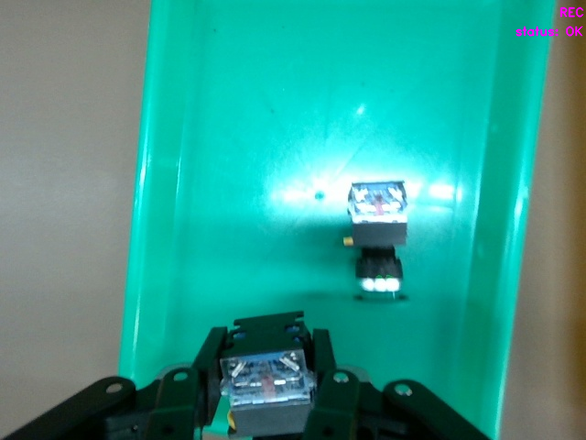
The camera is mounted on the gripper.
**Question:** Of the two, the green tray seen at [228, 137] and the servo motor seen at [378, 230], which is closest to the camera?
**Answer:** the servo motor

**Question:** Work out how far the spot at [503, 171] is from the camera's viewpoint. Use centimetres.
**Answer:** 22.0 cm

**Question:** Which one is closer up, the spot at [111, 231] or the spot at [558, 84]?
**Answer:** the spot at [558, 84]

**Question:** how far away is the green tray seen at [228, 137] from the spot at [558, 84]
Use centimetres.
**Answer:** 22.2 cm

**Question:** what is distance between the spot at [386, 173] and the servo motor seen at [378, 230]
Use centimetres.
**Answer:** 4.8 cm

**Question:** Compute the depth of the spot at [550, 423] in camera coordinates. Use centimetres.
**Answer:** 23.0 cm

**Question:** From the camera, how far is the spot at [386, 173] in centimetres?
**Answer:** 24.2 cm

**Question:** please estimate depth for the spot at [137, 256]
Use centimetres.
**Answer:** 24.0 cm

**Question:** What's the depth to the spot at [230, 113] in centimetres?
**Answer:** 25.6 cm

